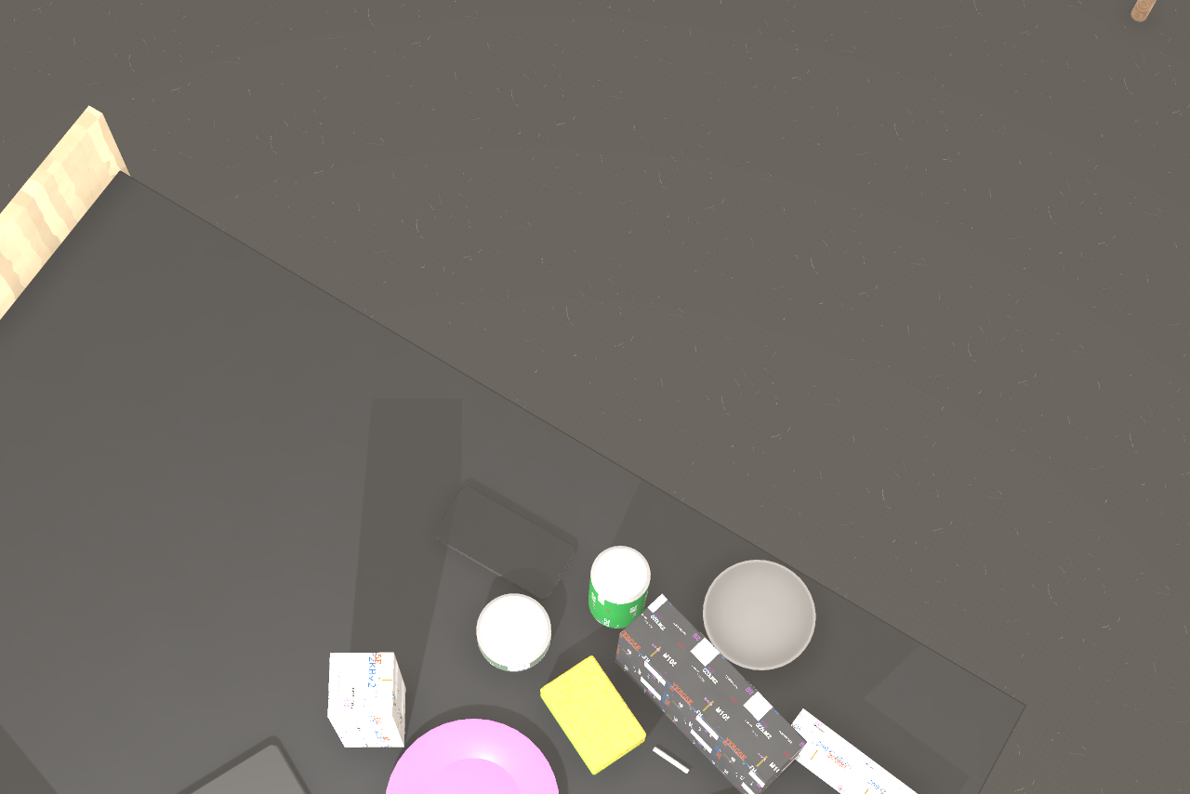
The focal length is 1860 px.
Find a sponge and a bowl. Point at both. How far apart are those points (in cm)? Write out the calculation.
Sponge: at (592, 715), depth: about 207.6 cm
Bowl: at (759, 615), depth: about 215.7 cm
Offset across the image: about 21.8 cm
Depth offset = 215.7 - 207.6 = 8.1 cm
Distance = sqrt(offset across the image^2 + depth offset^2) = sqrt(21.8^2 + 8.1^2) = 23.3 cm
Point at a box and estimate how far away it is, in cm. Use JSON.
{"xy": [366, 699], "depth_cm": 193.1}
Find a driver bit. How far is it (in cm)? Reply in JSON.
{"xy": [670, 760], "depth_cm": 209.4}
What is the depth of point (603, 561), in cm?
205.2
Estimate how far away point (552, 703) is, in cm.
207.9
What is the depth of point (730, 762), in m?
2.02
